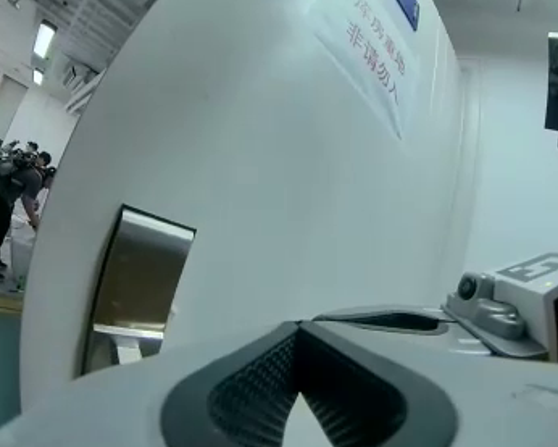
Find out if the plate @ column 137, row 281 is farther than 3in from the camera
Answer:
Yes.
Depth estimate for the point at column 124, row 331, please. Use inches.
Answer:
About 7.2in.
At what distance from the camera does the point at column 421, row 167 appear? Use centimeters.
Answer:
About 49.0cm.
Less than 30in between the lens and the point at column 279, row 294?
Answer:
Yes.
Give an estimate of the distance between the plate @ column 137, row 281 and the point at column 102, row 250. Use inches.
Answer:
About 1.5in.
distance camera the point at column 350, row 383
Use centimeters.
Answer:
About 7.4cm.
